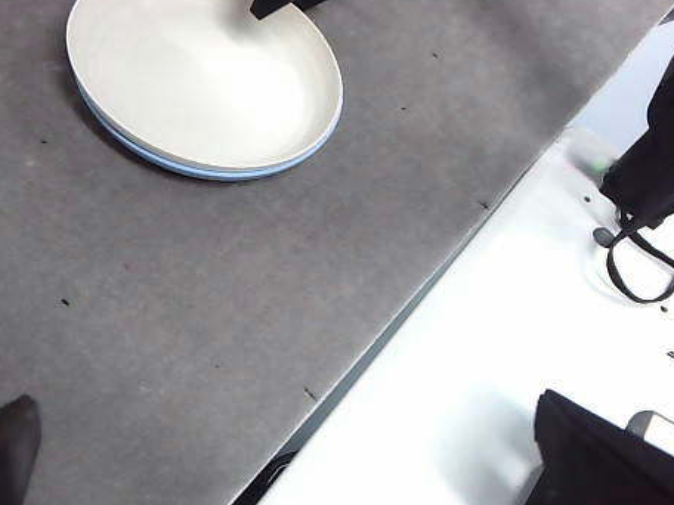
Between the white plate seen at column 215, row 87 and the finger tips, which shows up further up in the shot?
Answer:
The white plate seen at column 215, row 87
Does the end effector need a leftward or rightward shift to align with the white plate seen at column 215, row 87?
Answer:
Left
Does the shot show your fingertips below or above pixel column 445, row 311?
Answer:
Below
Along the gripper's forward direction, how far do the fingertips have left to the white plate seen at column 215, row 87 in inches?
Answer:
Around 16.2 inches
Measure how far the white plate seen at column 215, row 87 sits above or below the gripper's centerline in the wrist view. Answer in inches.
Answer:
0.4 inches up
